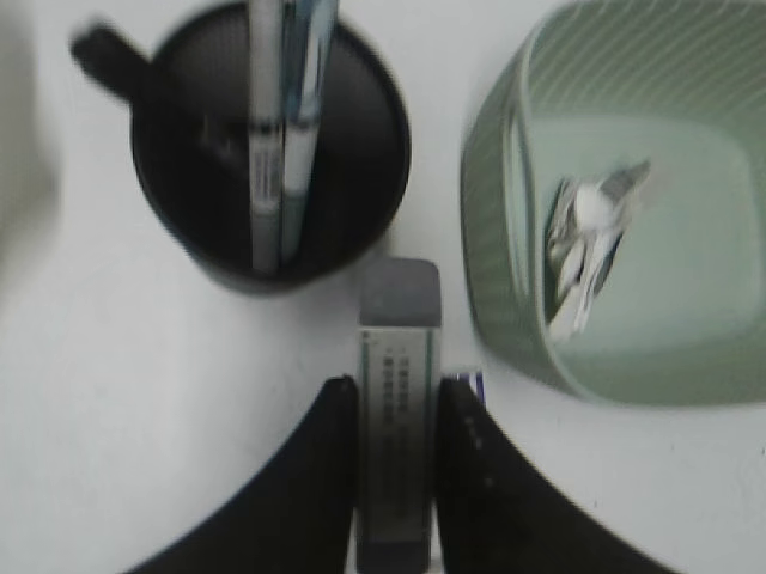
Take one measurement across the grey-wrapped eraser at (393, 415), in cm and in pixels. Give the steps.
True size ~ 1.4 cm
Edges: (360, 415), (435, 416)
Size in the image = sqrt((435 - 360)**2 + (416 - 415)**2) = 75 px
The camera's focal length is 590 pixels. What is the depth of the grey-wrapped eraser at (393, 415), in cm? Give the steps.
Depth = focal length * true size / size in the image = 590 * 1.4 / 75 = 11.0 cm
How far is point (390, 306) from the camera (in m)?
0.11
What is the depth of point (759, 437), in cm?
33.2
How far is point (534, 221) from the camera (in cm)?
21.4
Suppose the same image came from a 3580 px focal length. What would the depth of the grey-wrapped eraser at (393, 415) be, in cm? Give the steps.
Depth = focal length * true size / size in the image = 3580 * 1.4 / 75 = 66.8 cm
